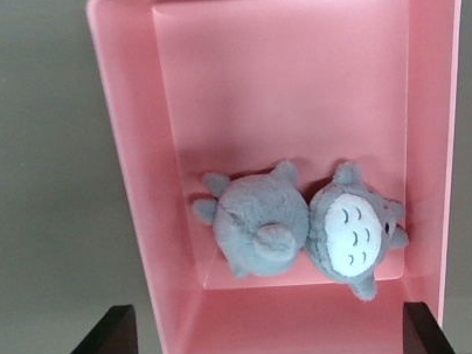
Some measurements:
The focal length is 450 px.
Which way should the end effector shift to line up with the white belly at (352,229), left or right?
Right

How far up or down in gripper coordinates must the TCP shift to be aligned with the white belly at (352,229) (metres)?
0.035 m down

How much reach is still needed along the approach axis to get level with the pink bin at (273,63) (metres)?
0.249 m

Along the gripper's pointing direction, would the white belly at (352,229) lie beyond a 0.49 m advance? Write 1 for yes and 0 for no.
0

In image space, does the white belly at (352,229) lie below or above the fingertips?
Above

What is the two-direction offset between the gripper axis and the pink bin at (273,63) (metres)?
0.009 m left, then 0.105 m up

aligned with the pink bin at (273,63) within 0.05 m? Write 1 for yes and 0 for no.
0

